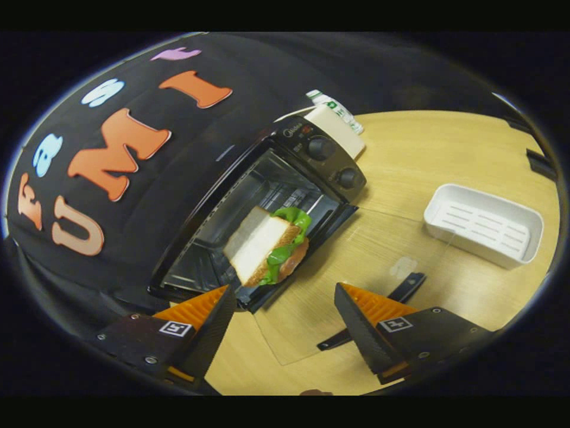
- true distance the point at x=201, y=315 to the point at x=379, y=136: 44.3 cm
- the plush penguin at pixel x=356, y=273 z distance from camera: plush penguin not visible
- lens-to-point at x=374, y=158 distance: 32.6 cm
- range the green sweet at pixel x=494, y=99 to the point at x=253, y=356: green sweet not visible
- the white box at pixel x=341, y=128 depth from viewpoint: 35.0 cm
